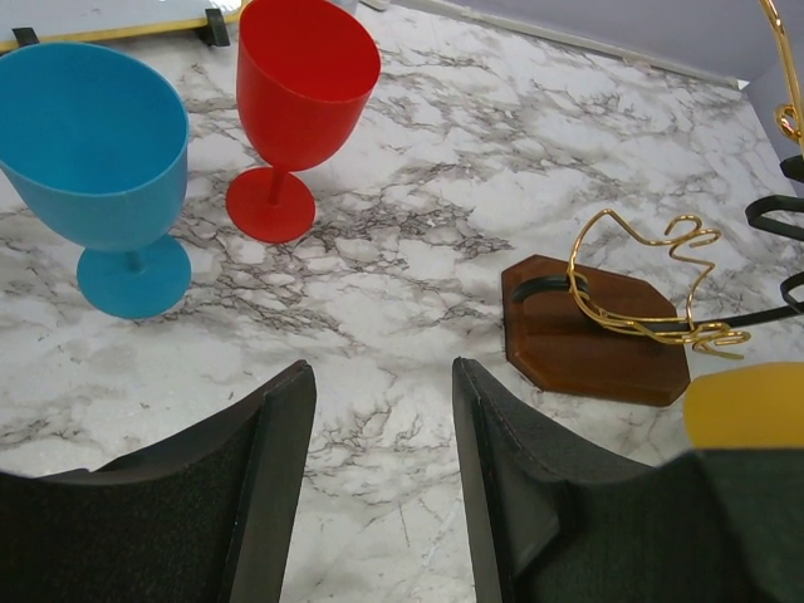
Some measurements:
Which direction, right or left from the camera's perspective, does the blue plastic goblet @ (93, 124) travel if someone pushes it directly toward the red plastic goblet @ (308, 63)?
right

Is the strip of image to the left of the blue plastic goblet @ (93, 124) wider than the strip to its right?
no

